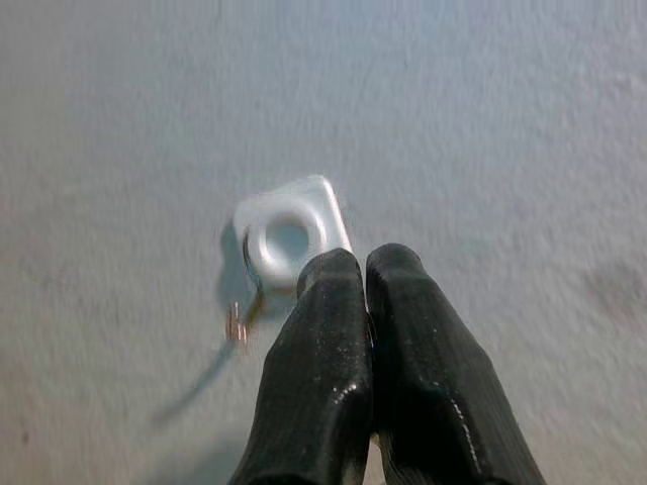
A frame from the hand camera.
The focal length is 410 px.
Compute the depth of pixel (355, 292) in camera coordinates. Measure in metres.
around 0.077 m

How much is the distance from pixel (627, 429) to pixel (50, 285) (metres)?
around 0.245 m

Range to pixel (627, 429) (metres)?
around 0.126 m

